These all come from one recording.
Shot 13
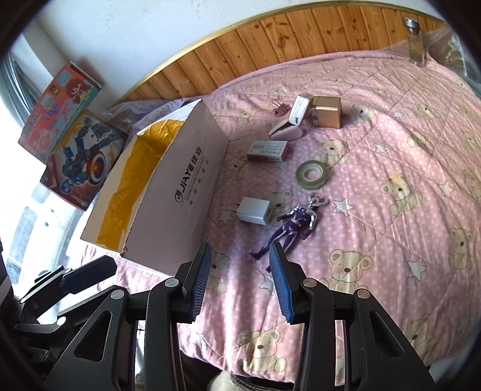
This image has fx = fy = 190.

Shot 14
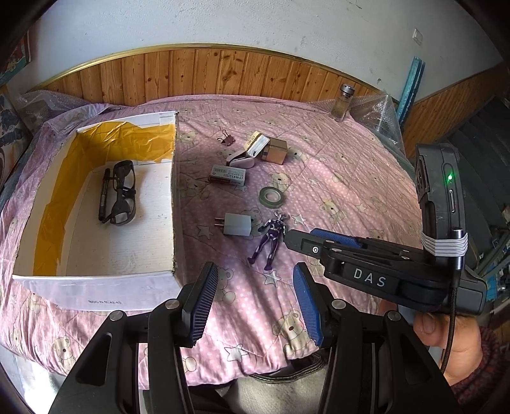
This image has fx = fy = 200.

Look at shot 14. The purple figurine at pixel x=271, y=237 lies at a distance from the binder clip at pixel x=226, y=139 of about 28.9 centimeters.
